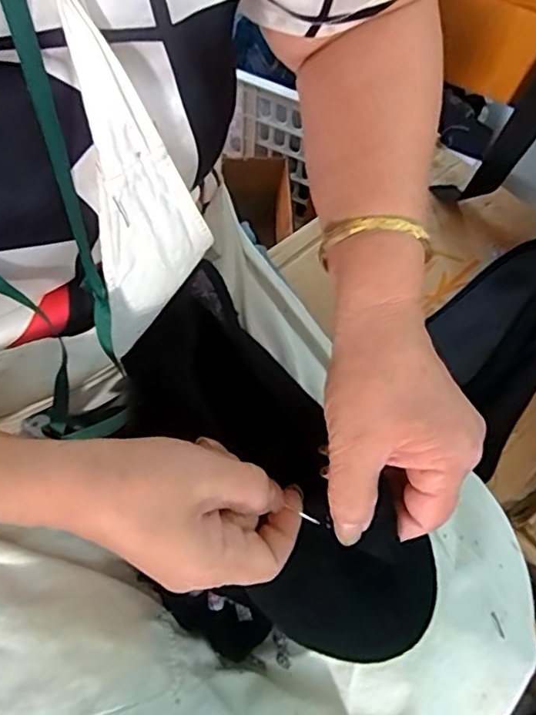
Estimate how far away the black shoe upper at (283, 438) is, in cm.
32.6
